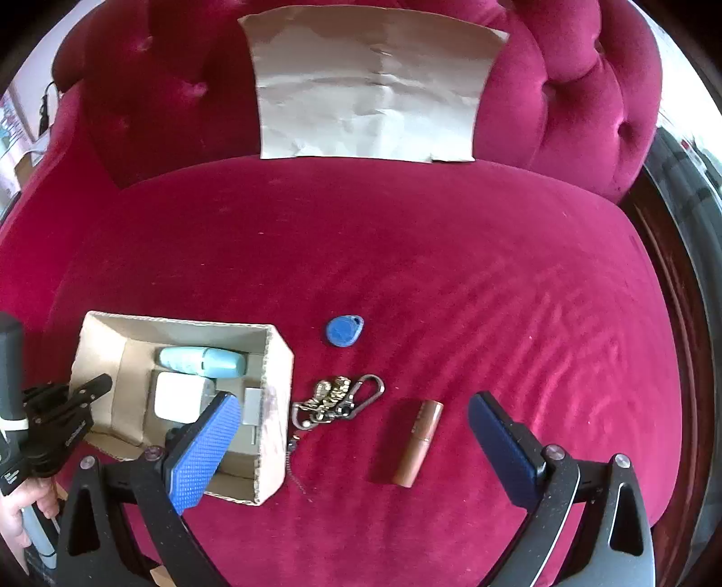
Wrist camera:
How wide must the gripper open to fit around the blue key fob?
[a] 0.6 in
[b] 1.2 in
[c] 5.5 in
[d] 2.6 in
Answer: b
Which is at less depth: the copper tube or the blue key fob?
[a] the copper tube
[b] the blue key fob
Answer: a
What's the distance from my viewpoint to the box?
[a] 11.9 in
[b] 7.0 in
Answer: b
